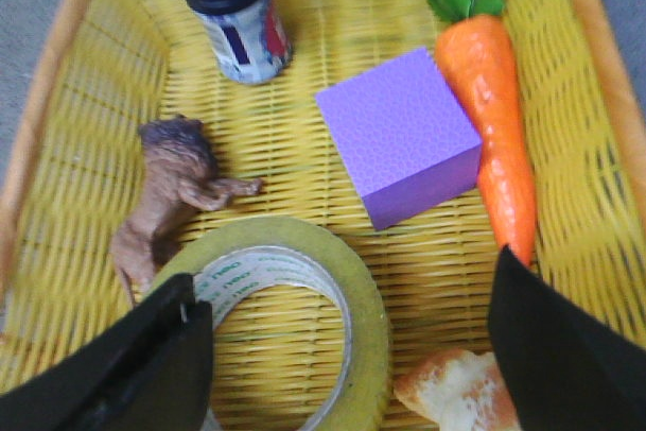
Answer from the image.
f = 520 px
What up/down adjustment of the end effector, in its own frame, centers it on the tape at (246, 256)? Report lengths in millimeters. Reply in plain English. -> The up/down offset of the tape at (246, 256) from the tool axis, in the gripper frame, is 51 millimeters down.
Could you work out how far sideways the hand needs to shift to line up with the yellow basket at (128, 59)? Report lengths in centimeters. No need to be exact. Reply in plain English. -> The arm's lateral step to align the jaws with the yellow basket at (128, 59) is 13 centimeters to the left.
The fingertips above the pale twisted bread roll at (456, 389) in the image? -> Yes.
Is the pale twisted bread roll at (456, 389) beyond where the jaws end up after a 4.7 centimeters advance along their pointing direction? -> yes
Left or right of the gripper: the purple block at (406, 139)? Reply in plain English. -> Relative to my fingers, the purple block at (406, 139) is on my right.
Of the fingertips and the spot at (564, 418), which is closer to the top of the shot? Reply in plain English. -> The fingertips are closer to the top edge than the spot at (564, 418).
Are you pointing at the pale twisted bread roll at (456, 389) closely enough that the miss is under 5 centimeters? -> no
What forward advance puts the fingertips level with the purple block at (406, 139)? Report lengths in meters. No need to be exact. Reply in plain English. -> Along the gripper's pointing direction, the purple block at (406, 139) lies ahead of the fingertips by 0.13 meters.
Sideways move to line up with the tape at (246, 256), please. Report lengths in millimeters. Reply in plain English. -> The off-center distance of the tape at (246, 256) from the gripper centerline is 44 millimeters to the left.
